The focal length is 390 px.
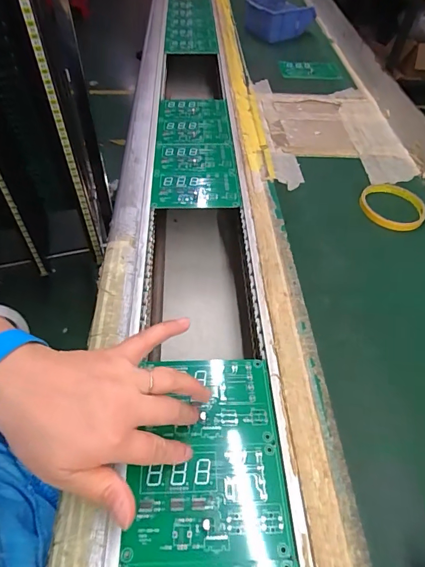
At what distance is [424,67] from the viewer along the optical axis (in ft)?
7.280

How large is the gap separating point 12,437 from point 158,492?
0.121 m

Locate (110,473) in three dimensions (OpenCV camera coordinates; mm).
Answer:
(-69, 125, 268)

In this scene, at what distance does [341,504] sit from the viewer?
1.002 feet

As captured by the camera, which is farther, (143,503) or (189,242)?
(189,242)

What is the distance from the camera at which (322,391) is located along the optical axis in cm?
35.8

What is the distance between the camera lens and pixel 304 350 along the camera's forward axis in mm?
381

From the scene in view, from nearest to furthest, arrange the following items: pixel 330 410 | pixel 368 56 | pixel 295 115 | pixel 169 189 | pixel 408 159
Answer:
pixel 330 410 < pixel 169 189 < pixel 408 159 < pixel 295 115 < pixel 368 56

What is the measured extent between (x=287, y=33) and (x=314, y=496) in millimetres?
1076

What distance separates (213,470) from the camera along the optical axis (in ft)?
1.067

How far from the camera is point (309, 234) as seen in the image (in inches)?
19.12

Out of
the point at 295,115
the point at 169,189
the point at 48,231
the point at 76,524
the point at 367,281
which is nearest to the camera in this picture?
the point at 76,524

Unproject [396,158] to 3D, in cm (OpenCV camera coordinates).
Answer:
(29.4, -20.3, 61.7)

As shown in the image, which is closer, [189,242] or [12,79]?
[189,242]

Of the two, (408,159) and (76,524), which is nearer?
(76,524)

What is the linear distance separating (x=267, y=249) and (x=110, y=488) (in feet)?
0.981

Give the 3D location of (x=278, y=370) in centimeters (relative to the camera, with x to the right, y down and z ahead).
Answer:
(6.1, 7.9, 37.4)

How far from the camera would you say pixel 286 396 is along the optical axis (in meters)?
0.356

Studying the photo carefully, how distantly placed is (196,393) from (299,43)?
86.9 cm

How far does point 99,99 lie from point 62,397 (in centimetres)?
253.1

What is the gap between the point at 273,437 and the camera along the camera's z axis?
0.342m

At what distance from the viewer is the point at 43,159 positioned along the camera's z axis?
41.98 inches

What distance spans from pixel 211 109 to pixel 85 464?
63.1cm
